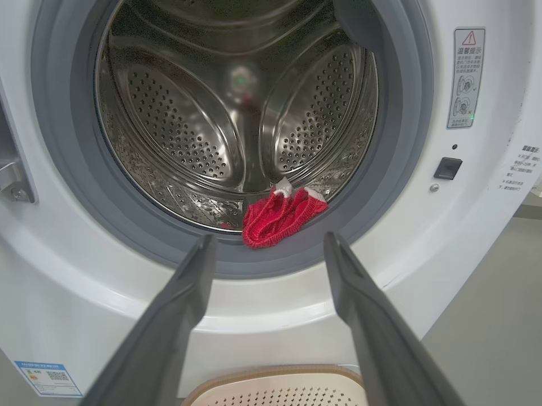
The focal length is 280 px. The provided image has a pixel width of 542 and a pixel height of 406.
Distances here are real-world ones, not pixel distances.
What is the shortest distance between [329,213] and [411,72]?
172 mm

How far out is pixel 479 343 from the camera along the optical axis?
0.63 m

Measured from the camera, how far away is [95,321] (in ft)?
1.03

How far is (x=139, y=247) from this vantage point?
283 millimetres

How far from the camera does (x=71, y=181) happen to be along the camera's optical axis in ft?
0.76

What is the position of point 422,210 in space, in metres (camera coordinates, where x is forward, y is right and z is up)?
(0.293, 0.163, -0.008)

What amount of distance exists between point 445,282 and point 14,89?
46.6 centimetres

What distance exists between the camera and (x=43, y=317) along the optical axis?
305 mm

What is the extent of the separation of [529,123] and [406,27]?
0.470 feet

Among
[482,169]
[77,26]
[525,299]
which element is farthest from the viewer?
[525,299]

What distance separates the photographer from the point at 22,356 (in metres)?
0.35

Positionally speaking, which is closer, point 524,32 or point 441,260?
point 524,32

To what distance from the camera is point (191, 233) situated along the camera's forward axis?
342 mm

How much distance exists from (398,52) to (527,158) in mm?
166

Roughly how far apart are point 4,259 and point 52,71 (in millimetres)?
195

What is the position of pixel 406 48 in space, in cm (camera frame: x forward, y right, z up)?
(20.1, 10.2, 11.7)

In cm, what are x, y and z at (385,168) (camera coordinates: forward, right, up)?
(26.5, 11.1, 3.3)

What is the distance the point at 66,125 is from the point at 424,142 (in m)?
0.30

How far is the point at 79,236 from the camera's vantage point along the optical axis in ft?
0.88

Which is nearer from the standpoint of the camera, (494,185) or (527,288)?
(494,185)

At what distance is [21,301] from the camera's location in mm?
288

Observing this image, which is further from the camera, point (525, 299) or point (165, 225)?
point (525, 299)

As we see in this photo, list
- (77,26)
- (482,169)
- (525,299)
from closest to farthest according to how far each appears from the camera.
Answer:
1. (77,26)
2. (482,169)
3. (525,299)
